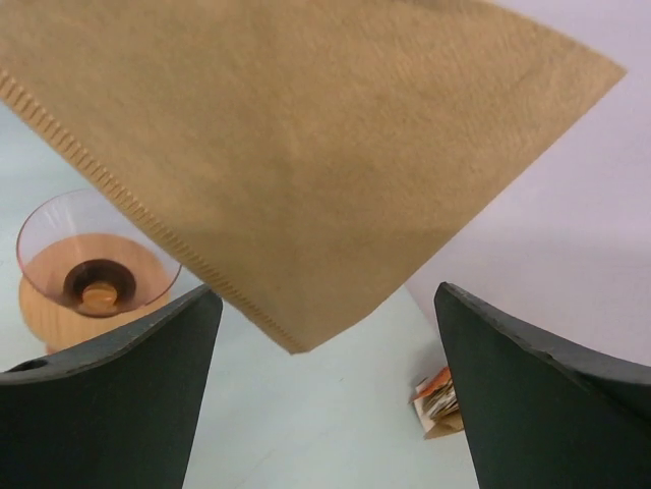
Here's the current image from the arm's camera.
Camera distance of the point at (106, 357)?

8.1 cm

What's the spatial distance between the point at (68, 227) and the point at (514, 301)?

59.8 cm

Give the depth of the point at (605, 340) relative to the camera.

54.2 cm

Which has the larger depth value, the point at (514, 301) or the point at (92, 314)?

the point at (514, 301)

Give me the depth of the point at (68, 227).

34.6 cm

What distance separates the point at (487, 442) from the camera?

10.1 cm

